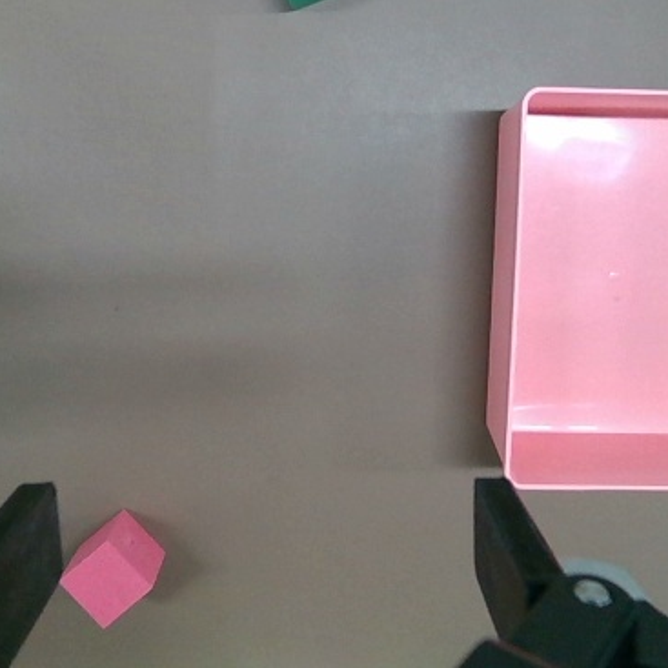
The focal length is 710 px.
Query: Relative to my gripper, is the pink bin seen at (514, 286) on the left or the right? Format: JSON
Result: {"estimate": "right"}
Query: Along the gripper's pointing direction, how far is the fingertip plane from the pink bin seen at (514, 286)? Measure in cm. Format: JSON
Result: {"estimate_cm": 40.1}
